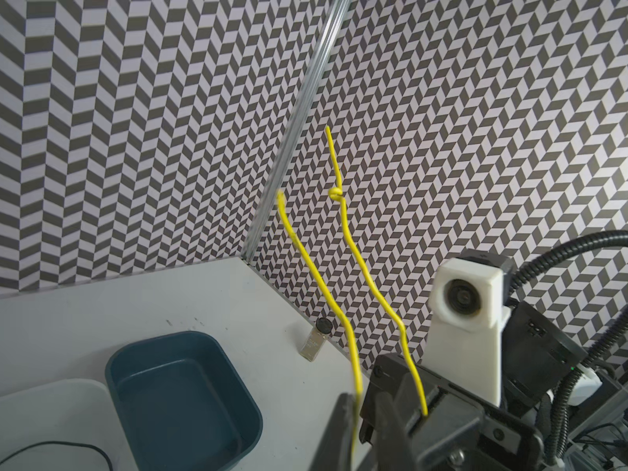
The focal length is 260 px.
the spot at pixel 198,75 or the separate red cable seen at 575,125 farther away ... not visible
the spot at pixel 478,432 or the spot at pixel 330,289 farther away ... the spot at pixel 330,289
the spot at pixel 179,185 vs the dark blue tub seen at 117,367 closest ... the dark blue tub seen at 117,367
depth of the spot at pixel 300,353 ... 71.9 cm
